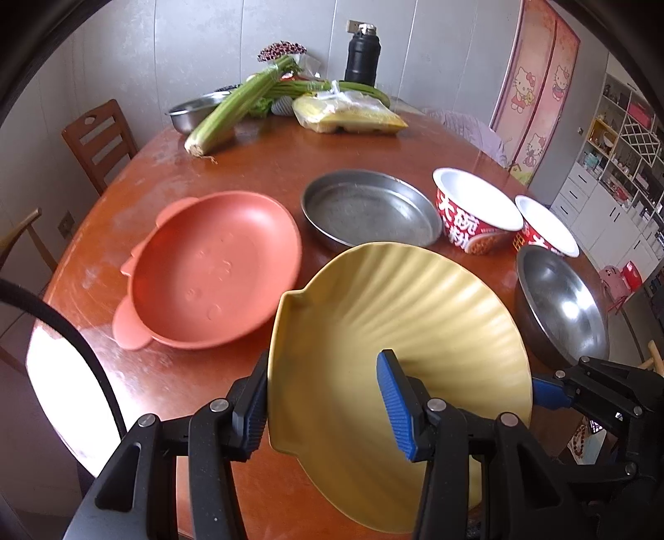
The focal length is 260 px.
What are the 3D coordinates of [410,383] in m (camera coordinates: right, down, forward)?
(0.032, 0.036, 0.092)

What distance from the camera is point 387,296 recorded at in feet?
0.486

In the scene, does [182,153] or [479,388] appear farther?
[182,153]

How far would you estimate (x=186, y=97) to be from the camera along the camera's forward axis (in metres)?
0.763

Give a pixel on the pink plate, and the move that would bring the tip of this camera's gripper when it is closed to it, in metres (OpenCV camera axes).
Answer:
[216, 270], offset (-0.090, -0.050, 0.059)

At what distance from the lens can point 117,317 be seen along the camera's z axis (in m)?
0.128

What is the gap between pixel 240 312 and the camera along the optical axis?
16.8 centimetres

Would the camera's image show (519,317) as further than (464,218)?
No

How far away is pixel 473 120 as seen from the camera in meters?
1.013

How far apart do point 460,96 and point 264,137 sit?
1.397 metres

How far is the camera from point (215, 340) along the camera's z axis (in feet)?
0.415

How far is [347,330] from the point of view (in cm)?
13.9

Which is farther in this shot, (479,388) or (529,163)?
(529,163)

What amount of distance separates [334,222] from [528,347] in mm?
217

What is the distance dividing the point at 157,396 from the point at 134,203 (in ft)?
0.880

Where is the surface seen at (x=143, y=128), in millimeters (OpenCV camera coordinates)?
(-891, -773, 785)

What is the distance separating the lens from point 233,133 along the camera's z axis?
1.331 ft

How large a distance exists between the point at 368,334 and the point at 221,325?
96mm
